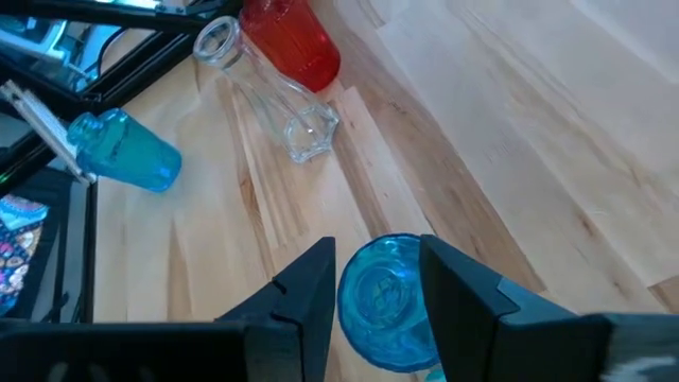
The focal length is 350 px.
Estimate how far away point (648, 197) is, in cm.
20.4
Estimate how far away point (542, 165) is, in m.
0.235
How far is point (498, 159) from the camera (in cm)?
24.9
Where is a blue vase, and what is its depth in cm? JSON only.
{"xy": [123, 153], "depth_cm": 34.1}
